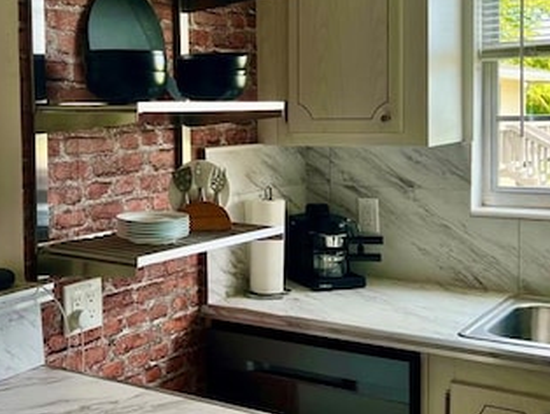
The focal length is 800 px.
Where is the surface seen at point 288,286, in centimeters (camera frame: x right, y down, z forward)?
(4, 27, 279)

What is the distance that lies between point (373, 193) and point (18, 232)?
4.77ft

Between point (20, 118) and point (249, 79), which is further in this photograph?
point (249, 79)

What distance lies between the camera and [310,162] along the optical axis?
121 inches

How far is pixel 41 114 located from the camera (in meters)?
1.84

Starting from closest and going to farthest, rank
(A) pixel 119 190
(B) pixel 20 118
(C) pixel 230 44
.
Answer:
(B) pixel 20 118 → (A) pixel 119 190 → (C) pixel 230 44

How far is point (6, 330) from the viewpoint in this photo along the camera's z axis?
1811 millimetres

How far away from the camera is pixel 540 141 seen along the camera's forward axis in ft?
9.10

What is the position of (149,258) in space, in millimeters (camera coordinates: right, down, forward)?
(-291, 119, 1856)

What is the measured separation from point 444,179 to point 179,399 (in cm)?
146

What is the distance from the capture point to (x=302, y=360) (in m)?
2.39

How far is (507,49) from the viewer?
2.73 meters

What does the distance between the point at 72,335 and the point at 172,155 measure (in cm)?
62

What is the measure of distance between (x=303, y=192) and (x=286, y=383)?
0.87 meters

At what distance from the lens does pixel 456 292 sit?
2.78 meters

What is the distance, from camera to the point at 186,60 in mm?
2137

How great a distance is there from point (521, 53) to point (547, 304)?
2.64 feet

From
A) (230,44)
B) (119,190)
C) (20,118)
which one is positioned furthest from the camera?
(230,44)

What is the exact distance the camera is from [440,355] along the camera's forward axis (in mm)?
2212

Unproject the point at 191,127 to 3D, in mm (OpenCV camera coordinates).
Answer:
(-253, -242, 2425)

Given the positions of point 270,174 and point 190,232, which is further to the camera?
point 270,174

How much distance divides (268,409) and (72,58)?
1198mm

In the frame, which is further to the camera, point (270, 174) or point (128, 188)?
point (270, 174)
